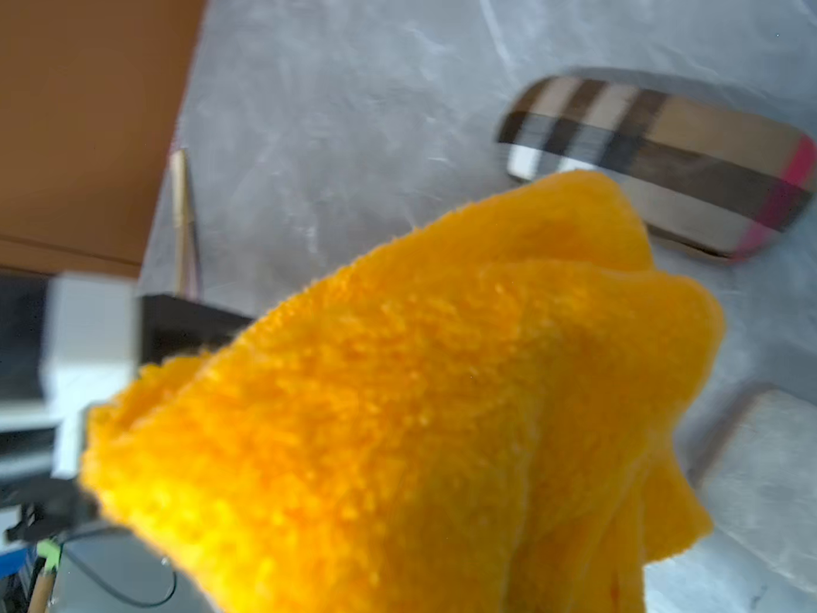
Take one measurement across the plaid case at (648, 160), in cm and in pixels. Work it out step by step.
Physical size ≈ 15.9 cm
Opposite edges: (505, 118), (805, 207)
Size in the image = √((805 - 505)² + (207 - 118)²) = 313 px
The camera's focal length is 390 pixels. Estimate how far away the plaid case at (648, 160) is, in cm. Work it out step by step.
Distance = focal length × physical size / size in the image = 390 × 15.9 / 313 = 19.8 cm
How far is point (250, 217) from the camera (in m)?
0.452
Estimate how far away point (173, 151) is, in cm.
57.0
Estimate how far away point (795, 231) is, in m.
0.198
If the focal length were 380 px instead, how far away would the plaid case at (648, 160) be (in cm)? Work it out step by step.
Distance = focal length × physical size / size in the image = 380 × 15.9 / 313 = 19.3 cm
